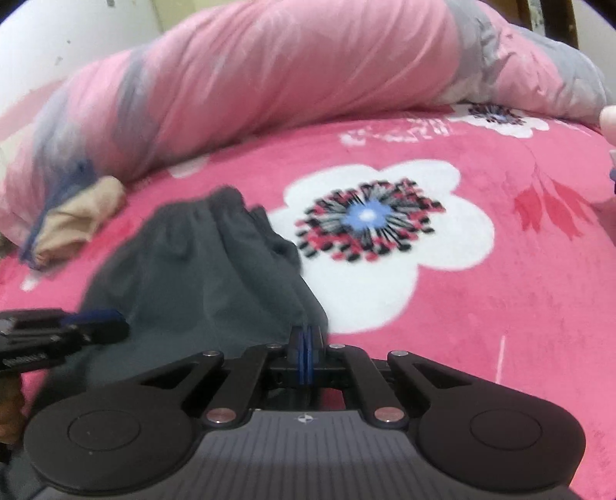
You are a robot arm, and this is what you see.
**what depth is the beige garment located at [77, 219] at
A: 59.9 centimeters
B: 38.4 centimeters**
B: 38.4 centimeters

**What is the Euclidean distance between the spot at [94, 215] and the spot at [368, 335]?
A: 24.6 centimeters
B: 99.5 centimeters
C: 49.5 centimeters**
C: 49.5 centimeters

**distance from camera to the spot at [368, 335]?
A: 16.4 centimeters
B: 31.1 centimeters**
A: 16.4 centimeters

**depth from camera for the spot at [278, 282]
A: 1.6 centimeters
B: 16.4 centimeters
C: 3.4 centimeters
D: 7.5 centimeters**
B: 16.4 centimeters

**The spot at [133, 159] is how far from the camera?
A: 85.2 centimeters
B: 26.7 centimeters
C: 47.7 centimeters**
C: 47.7 centimeters

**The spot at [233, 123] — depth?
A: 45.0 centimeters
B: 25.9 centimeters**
A: 45.0 centimeters

